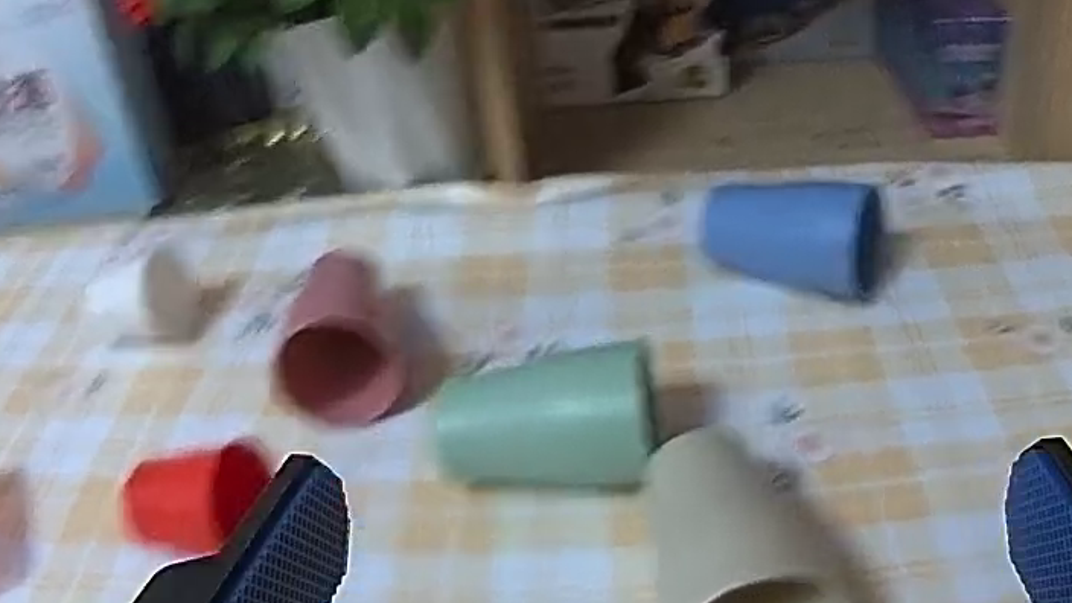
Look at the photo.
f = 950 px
The teal cup at pixel (570, 417) less wide than 1 inch? Write 1 for yes and 0 for no.
Answer:
0
Could you check which is nearer to the camera, the blue-white box at pixel (19, 81) or the red cup at pixel (189, 506)?
Answer:
The red cup.
Which object has the greater depth, the teal cup at pixel (570, 417) or the beige cup at pixel (746, 547)?
Answer:
The teal cup.
